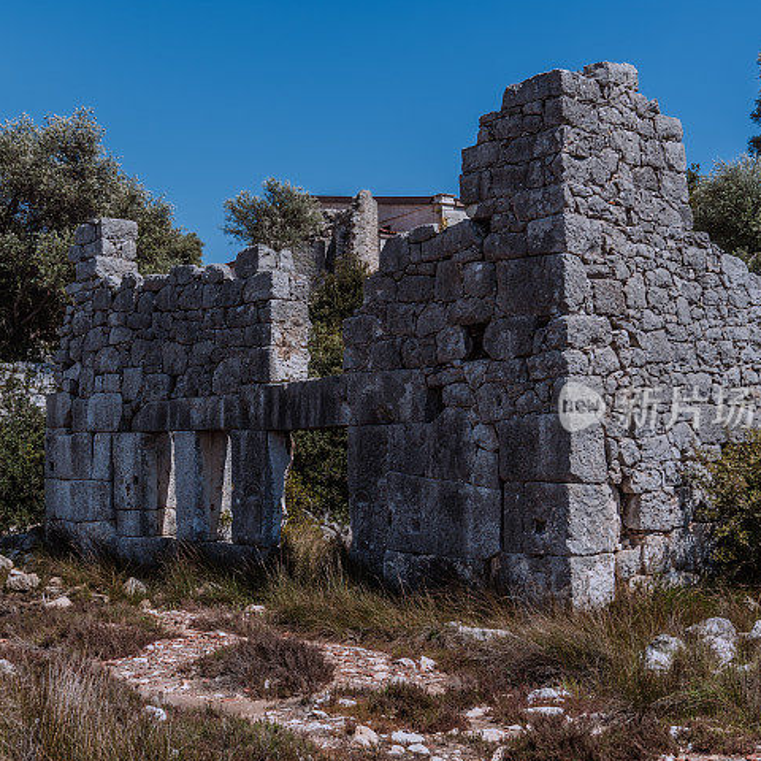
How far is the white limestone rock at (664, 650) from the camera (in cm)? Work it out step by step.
Opposite edges: (673, 636), (649, 669)
Physical span: about 26.6 cm
Span in pixels = sqrt((673 - 649)^2 + (669 - 636)^2) = 41 px
Focal length: about 980 px
Depth = focal length * physical span / span in pixels = 980 * 26.6 / 41 = 635.8 cm
